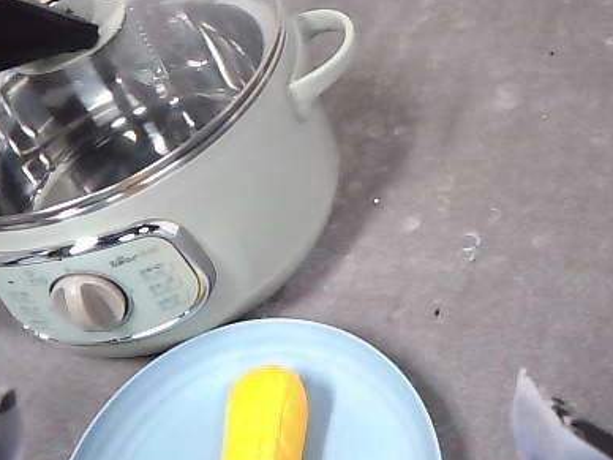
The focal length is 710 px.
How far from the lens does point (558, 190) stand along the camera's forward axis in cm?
44.7

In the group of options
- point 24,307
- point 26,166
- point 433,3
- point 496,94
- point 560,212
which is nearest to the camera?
point 24,307

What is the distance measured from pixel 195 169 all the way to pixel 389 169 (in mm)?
188

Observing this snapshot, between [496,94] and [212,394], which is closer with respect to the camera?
[212,394]

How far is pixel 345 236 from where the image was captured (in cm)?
47.1

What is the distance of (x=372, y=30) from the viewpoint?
63.0 centimetres

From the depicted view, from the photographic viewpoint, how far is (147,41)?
1.669ft

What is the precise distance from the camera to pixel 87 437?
0.39 m

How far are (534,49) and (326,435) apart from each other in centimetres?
33.9

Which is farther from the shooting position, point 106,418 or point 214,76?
point 214,76

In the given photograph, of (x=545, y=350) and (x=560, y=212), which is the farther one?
(x=560, y=212)

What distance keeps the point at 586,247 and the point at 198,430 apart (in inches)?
9.54

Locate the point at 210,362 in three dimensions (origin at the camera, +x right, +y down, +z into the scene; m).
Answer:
(-0.056, 0.078, 0.414)

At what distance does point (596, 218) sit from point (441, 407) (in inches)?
5.87

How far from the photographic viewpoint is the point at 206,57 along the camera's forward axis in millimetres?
505

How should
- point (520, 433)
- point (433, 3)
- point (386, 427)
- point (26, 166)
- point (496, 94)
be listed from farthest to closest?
point (433, 3), point (496, 94), point (26, 166), point (386, 427), point (520, 433)

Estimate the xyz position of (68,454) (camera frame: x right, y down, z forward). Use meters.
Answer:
(-0.140, 0.132, 0.408)

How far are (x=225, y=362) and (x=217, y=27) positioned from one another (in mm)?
226

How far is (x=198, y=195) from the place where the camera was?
0.36 meters

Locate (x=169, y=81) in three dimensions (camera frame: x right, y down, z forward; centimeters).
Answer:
(-10.0, -10.8, 52.3)

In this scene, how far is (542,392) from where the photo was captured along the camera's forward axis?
359 mm

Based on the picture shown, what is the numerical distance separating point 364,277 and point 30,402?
22.7cm

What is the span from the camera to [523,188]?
456 millimetres
